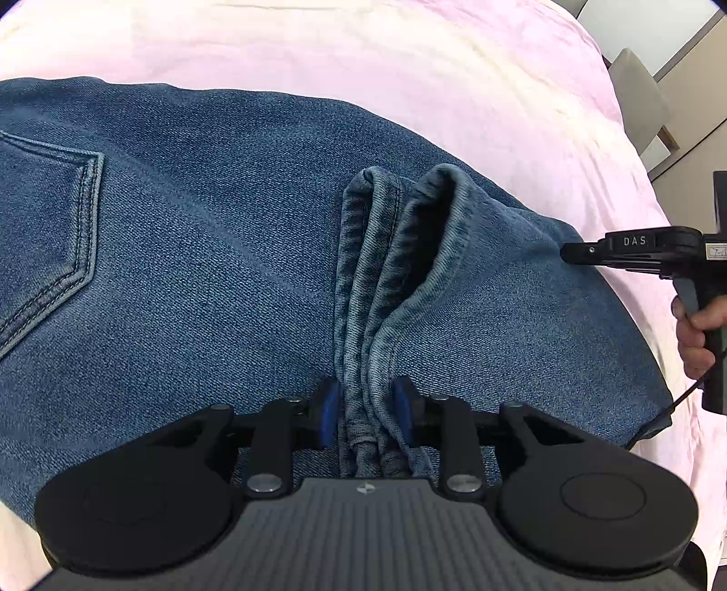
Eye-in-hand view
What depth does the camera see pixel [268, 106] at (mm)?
approximately 179 mm
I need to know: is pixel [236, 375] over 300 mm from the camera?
no
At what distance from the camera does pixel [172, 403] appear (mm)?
approximately 130 mm
